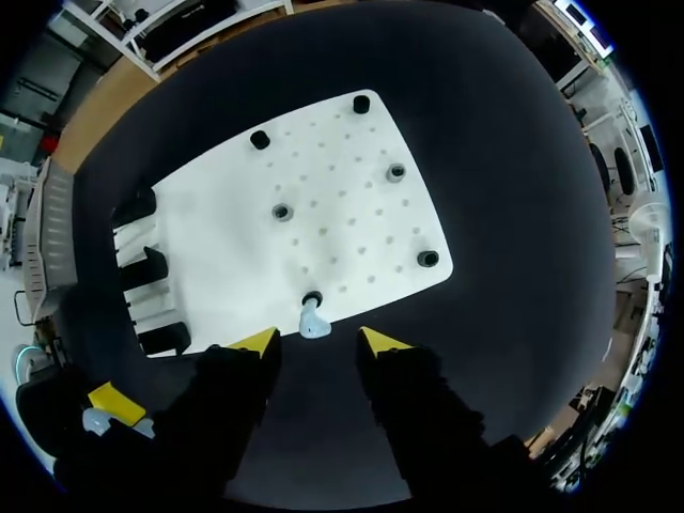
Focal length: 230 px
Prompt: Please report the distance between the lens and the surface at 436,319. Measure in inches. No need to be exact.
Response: 6 inches.

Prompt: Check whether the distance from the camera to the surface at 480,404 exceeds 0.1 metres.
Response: Yep.

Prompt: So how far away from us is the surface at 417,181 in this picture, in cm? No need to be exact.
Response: 15 centimetres.

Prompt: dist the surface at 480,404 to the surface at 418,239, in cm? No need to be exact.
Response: 18 centimetres.

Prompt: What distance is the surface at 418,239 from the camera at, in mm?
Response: 146 millimetres.

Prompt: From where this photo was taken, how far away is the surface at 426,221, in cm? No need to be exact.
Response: 15 centimetres.

